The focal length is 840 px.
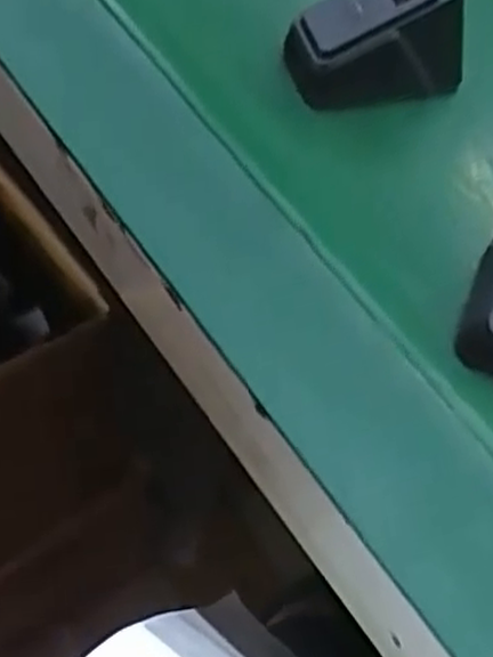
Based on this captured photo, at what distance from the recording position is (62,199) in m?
0.357

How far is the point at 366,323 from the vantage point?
0.287 meters

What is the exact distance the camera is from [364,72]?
0.351 metres

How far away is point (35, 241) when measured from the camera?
70.7 cm

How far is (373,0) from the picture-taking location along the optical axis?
0.356m

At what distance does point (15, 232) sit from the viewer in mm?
711

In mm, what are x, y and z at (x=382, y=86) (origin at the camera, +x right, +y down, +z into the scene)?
(54, -94, 358)

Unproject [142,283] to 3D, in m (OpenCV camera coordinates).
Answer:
(-0.040, -0.016, 0.320)

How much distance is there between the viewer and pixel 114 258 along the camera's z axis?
1.057 ft

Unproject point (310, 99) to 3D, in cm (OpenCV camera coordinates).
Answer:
(2.5, -8.9, 35.5)

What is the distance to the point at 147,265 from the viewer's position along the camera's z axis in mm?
309

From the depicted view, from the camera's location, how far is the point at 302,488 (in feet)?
0.950
